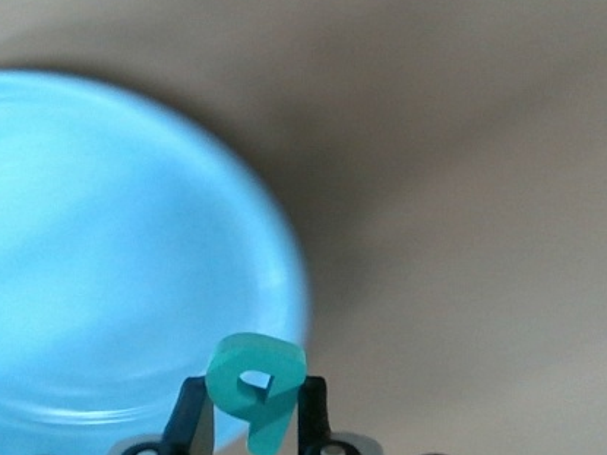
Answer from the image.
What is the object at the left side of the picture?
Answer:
It is a round, light blue dish that looks like a plate or shallow bowl.
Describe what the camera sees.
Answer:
A black gripper at the bottom is holding a small teal piece with a hole in it, shaped like a number 9 or a letter. Behind it on the left is a round, light blue dish, out of focus. The rest is a plain, blurry grey-brown surface with soft shadows.
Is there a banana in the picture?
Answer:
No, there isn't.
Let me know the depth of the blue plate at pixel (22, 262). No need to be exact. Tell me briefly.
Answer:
Estimated at 23 cm.
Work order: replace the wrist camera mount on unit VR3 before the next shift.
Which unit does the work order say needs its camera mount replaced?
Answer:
Unit VR3
